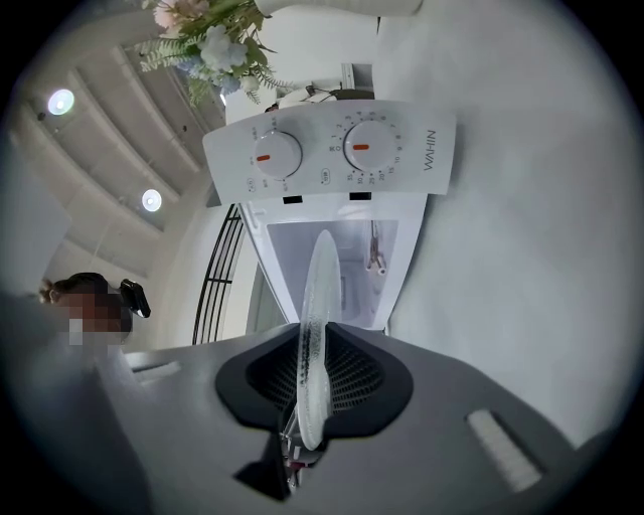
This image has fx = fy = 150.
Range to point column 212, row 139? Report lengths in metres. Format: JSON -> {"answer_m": 0.104}
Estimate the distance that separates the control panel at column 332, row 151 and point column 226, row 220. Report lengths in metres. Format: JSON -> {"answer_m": 3.862}
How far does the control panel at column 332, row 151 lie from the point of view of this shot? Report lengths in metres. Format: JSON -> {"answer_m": 0.110}
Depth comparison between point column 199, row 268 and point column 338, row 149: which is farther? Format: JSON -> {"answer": "point column 199, row 268"}
